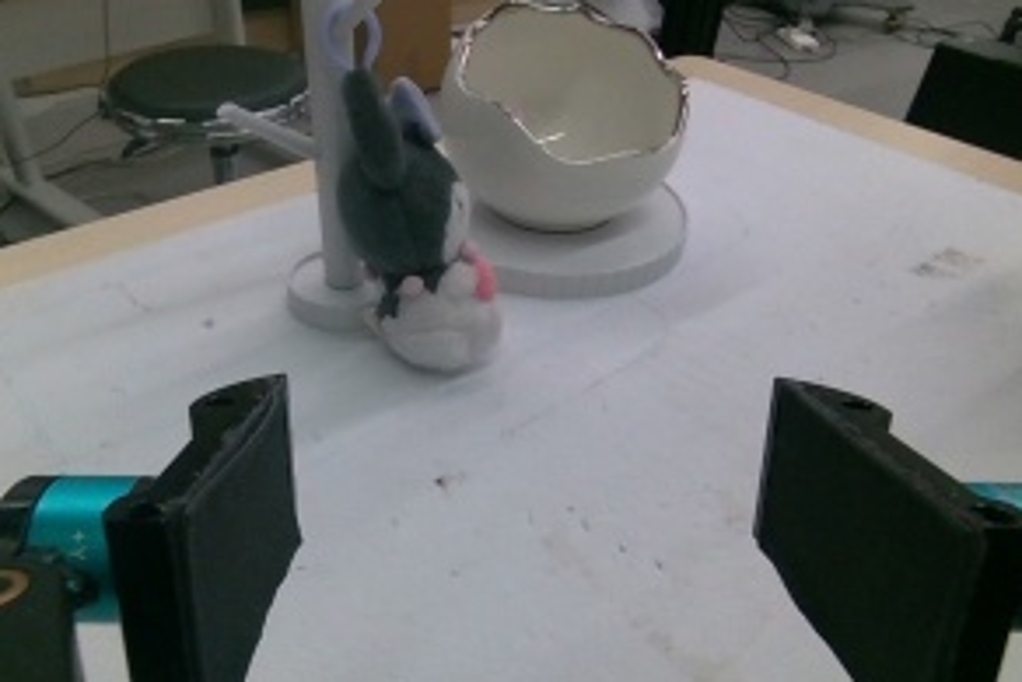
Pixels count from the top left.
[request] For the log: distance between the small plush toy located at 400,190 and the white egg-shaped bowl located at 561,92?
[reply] Roughly 8.2 in
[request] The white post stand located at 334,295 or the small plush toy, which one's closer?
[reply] The small plush toy
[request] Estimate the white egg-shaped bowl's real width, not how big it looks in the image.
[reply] Roughly 5.0 in
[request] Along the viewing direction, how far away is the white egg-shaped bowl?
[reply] Roughly 18.1 in
